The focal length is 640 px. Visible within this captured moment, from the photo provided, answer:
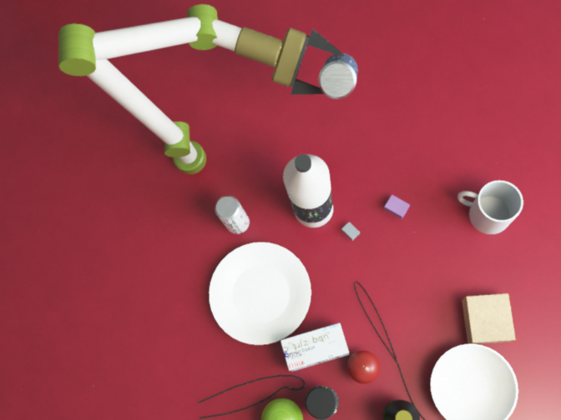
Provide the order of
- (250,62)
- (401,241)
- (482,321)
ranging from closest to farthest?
(482,321), (401,241), (250,62)

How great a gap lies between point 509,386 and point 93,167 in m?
1.039

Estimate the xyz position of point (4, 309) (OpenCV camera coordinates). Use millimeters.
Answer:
(-632, 228, 1469)

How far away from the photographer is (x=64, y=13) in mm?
1667

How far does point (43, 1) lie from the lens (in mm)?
1685

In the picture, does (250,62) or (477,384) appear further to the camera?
(250,62)

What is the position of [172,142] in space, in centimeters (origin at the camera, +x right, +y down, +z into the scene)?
(-22.7, -14.3, 135.0)

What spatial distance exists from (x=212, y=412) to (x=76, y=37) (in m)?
0.803

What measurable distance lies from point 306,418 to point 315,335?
182 millimetres

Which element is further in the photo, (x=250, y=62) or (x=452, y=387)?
(x=250, y=62)

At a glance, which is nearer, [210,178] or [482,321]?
[482,321]

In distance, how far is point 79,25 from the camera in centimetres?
99.9

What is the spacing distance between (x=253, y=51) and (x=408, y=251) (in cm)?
55.4

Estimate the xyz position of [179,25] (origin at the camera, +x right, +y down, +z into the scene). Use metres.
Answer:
(-0.176, -0.323, 1.124)

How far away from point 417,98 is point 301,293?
1.728 feet

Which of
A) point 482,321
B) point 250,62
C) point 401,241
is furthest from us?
point 250,62

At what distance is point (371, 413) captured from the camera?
1322 millimetres

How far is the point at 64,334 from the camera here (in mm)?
1438

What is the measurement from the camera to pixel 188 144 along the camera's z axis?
1377 millimetres

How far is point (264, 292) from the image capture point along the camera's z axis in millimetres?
1410

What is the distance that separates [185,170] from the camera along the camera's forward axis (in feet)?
4.850

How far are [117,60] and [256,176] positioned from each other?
0.479m

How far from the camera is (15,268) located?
1.493m
